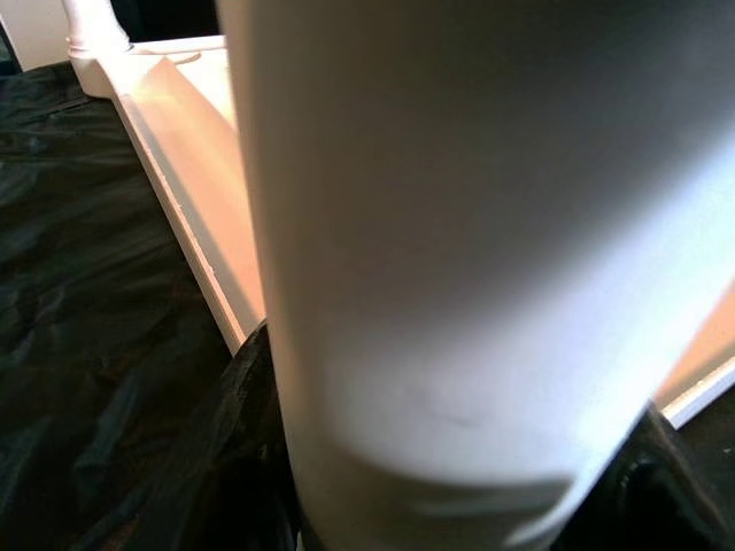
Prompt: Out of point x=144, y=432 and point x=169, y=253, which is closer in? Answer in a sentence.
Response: Looking at point x=144, y=432 and point x=169, y=253, what sits nearer the lens is point x=144, y=432.

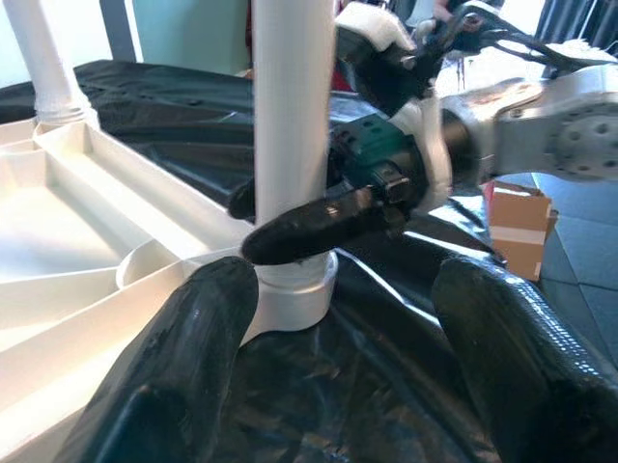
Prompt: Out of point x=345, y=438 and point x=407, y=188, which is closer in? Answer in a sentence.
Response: Looking at point x=345, y=438 and point x=407, y=188, what sits nearer the lens is point x=345, y=438.

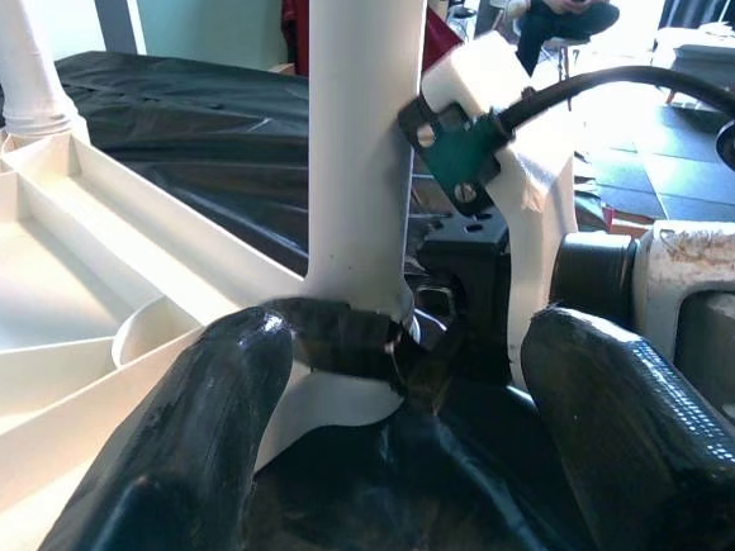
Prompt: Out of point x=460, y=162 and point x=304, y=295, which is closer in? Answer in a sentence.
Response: Looking at point x=460, y=162 and point x=304, y=295, what sits nearer the lens is point x=460, y=162.

